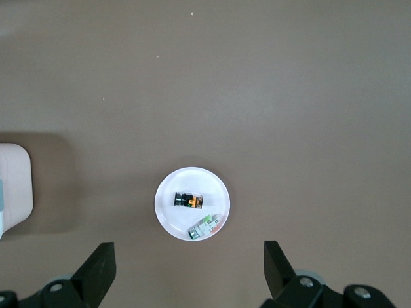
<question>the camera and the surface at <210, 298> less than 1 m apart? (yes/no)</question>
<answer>Yes.</answer>
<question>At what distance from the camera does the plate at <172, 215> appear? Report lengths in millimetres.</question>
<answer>Its depth is about 634 mm.</answer>
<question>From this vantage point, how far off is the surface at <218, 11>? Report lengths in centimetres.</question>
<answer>Approximately 59.7 cm.</answer>
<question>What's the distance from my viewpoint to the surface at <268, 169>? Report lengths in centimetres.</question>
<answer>Maybe 62.7 cm.</answer>
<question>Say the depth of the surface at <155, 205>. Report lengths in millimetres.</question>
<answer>I'd say 620 mm.</answer>
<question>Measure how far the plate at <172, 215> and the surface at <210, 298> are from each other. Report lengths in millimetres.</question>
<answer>Around 242 mm, point to point.</answer>
